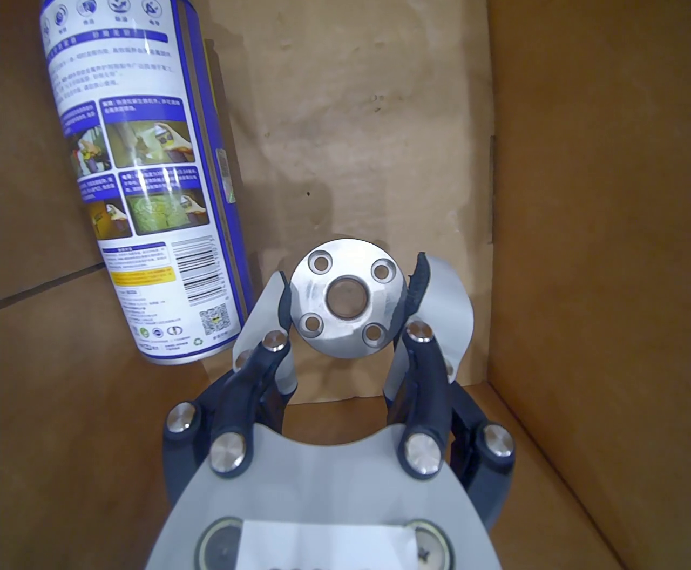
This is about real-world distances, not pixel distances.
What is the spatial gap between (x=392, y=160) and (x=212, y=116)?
0.096 meters

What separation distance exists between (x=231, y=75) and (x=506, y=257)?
0.626 ft

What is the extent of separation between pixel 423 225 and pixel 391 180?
0.116ft

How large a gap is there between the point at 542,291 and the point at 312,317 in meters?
0.119

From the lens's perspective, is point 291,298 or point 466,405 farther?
point 291,298

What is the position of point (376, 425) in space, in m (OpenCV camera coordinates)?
(0.025, 0.109, 0.182)

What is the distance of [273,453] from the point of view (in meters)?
0.059

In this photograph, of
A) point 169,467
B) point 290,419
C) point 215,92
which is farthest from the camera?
point 290,419

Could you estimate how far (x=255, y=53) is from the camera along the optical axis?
5.19 inches

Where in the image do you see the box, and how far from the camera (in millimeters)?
(583, 215), 98 millimeters

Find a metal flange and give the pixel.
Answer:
[347, 328]

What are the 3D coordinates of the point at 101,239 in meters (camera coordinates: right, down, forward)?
(-0.102, -0.014, 0.103)

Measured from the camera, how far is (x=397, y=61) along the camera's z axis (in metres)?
0.134

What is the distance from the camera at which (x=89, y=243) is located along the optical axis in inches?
4.62

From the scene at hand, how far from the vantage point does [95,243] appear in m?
0.121

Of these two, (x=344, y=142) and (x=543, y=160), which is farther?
(x=344, y=142)

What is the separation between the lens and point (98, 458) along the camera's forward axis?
0.334ft

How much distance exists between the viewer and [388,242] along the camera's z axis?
0.545ft

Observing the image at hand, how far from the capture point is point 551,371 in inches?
5.16
